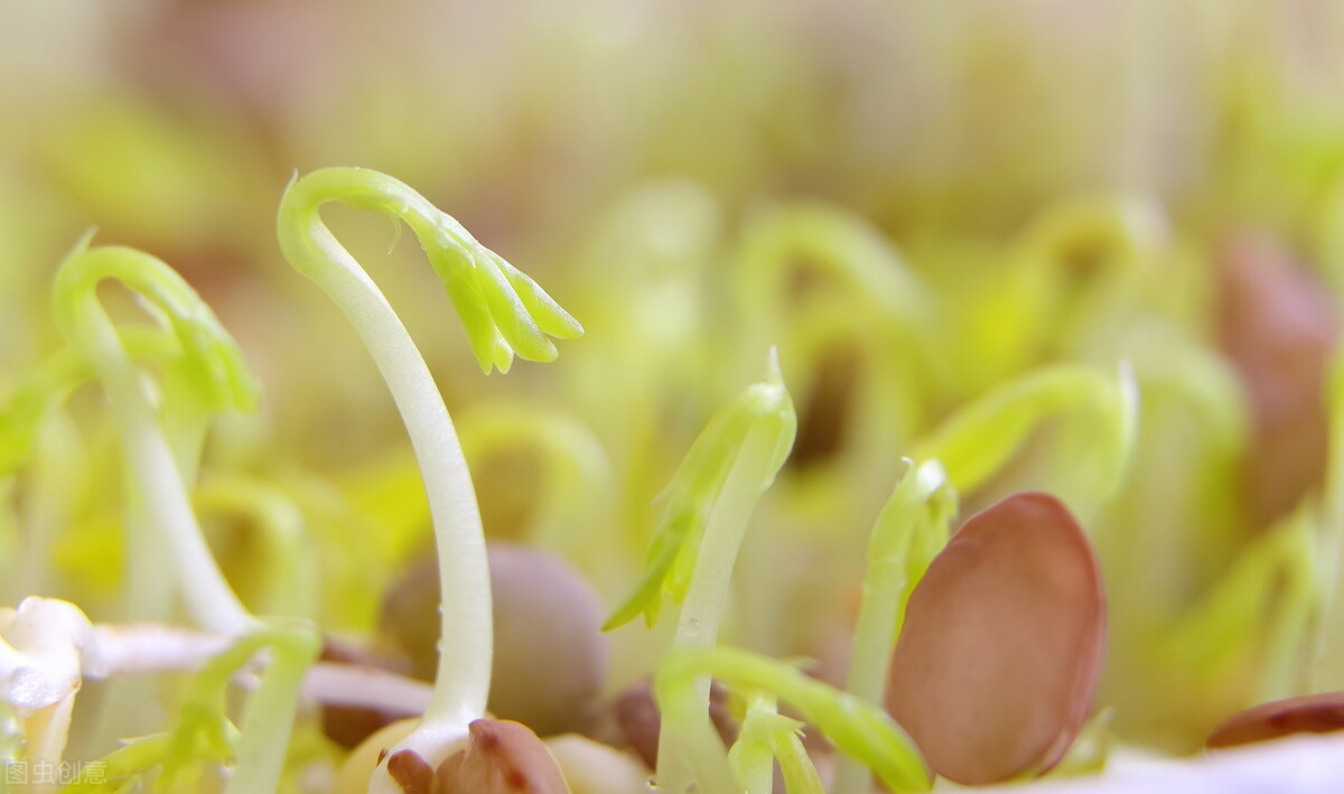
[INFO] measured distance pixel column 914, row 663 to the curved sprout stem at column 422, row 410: 0.4 inches
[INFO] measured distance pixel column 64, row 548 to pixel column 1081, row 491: 1.1 inches
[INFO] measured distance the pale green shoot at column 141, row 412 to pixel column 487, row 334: 0.4 inches
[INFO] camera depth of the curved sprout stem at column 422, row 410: 1.5 inches
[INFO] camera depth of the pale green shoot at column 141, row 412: 1.7 inches
